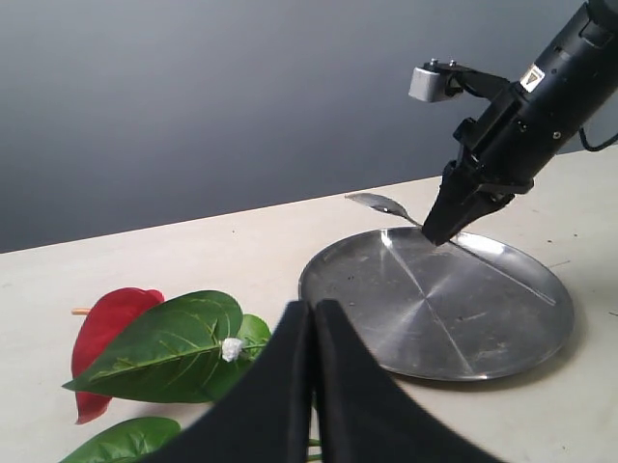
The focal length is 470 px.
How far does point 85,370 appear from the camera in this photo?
31.3 centimetres

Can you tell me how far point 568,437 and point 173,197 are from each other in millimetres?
784

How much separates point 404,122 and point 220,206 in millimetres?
434

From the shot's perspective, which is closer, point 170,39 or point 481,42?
point 170,39

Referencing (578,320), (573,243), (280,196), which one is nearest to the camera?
(578,320)

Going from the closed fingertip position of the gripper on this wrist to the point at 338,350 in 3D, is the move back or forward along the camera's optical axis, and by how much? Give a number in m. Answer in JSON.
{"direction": "back", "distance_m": 0.029}

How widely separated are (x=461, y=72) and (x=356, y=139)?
2.002ft

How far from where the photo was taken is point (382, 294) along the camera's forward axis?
474 mm

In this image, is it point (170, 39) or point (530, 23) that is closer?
point (170, 39)

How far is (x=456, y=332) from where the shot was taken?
422 millimetres

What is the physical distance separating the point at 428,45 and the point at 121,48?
0.598 metres

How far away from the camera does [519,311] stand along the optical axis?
44.5cm

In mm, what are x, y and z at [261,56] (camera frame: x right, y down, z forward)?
(-85, -286, 886)

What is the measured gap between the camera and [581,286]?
0.485 metres

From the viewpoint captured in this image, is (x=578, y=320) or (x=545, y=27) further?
(x=545, y=27)

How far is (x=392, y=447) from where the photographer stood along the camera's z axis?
6.0 centimetres

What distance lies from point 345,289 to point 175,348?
0.204 m

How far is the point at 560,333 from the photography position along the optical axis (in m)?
0.408

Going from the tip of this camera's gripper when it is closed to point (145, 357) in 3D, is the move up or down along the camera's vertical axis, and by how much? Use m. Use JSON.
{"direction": "down", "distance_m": 0.065}

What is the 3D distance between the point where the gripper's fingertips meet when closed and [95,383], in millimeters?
235

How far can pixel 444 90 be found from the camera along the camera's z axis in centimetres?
41.4

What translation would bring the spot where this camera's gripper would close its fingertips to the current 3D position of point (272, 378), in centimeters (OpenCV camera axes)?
(-0.8, -0.3, -3.9)

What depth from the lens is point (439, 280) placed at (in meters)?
0.494

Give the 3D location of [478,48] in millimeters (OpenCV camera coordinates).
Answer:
(368, -347, 1030)

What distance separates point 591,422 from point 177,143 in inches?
30.48

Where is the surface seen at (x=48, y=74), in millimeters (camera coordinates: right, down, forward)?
(-433, -227, 806)

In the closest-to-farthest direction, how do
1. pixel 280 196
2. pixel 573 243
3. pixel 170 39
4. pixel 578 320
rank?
pixel 578 320 < pixel 573 243 < pixel 170 39 < pixel 280 196
